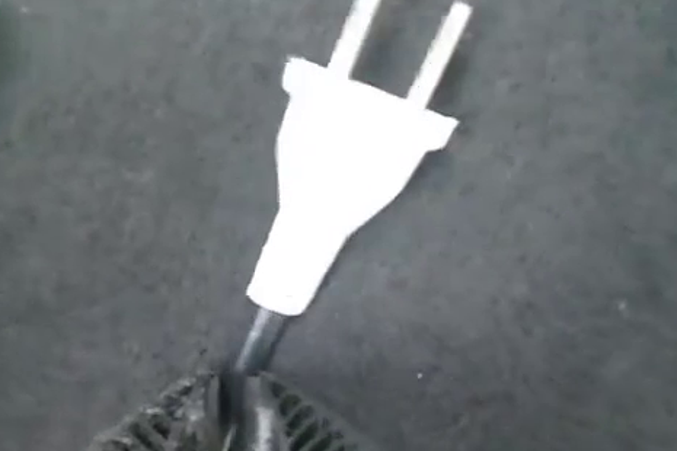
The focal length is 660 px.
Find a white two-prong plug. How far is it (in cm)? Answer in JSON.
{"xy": [354, 140], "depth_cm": 9.7}
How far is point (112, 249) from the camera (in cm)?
11.4
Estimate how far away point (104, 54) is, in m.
0.106
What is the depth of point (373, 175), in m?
0.099
